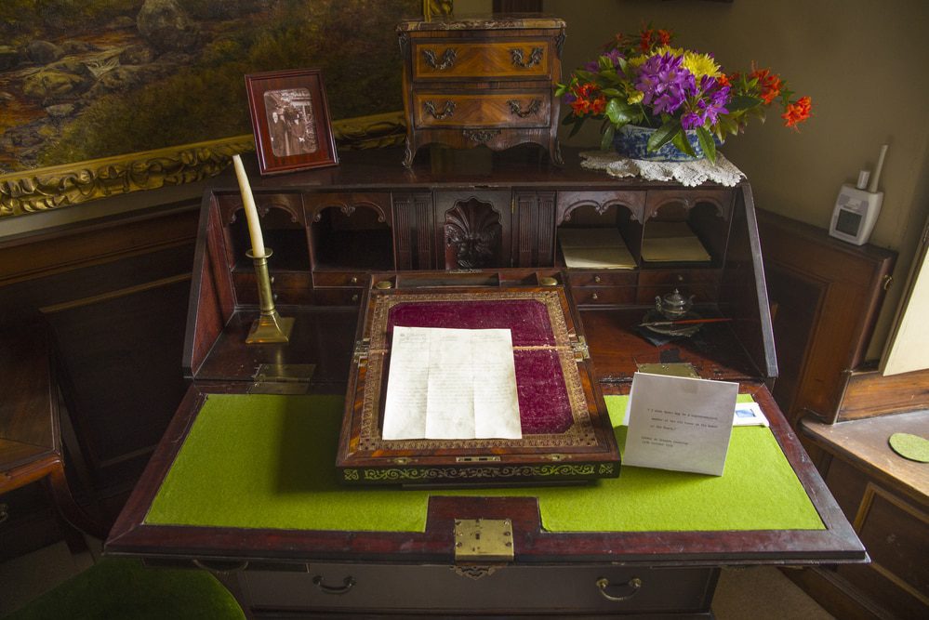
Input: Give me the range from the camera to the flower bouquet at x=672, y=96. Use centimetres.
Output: 134.8
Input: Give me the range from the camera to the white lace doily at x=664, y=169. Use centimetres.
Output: 141.8
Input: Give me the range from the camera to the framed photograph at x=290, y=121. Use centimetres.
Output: 145.6
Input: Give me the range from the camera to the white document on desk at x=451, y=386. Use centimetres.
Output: 122.6
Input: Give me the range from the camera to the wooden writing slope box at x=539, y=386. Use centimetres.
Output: 122.8
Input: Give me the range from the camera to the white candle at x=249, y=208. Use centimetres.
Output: 137.5
